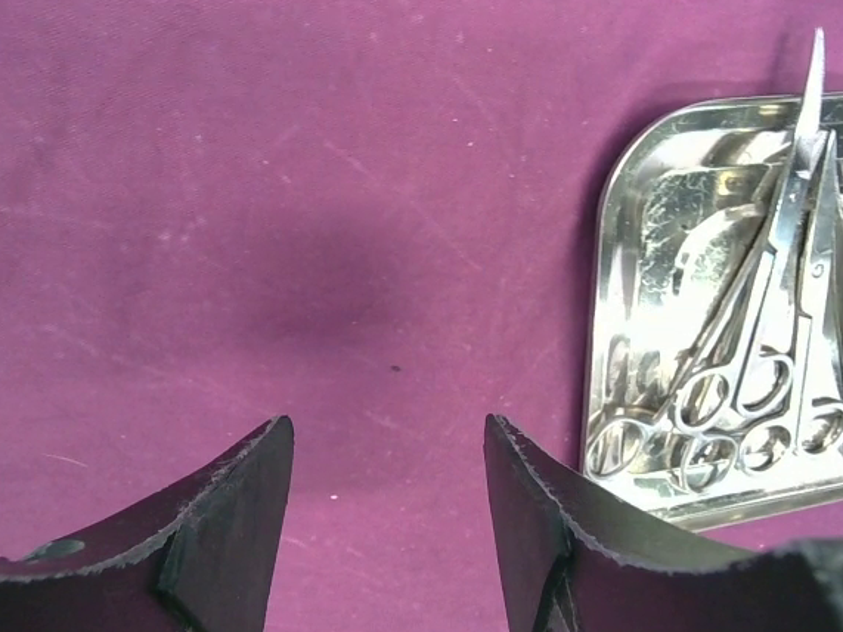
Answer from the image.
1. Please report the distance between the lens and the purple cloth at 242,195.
Roughly 16.2 cm from the viewpoint.
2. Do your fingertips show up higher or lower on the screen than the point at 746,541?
In the 2D image, the fingertips appear higher than the point at 746,541.
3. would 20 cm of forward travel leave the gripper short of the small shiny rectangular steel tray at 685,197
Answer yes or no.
No.
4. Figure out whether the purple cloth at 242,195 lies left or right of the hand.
The purple cloth at 242,195? left.
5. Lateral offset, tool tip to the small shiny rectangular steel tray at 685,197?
Close to 9.5 cm right.
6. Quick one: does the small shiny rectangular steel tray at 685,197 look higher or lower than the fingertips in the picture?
In the picture, the small shiny rectangular steel tray at 685,197 appears higher than the fingertips.
